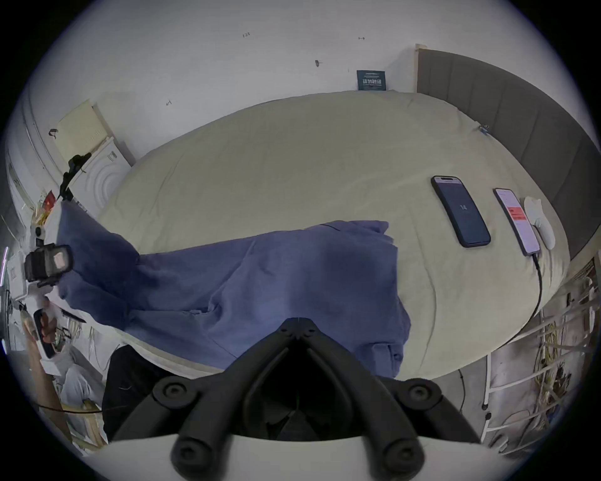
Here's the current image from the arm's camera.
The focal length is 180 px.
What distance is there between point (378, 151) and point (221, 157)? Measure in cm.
41.3
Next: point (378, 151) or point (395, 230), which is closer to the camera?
point (395, 230)
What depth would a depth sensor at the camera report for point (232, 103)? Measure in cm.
83.2
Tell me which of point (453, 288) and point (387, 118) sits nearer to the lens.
point (453, 288)
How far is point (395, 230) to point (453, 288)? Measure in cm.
11.5
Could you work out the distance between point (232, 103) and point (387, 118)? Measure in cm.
93.4
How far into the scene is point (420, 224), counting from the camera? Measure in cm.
22.4
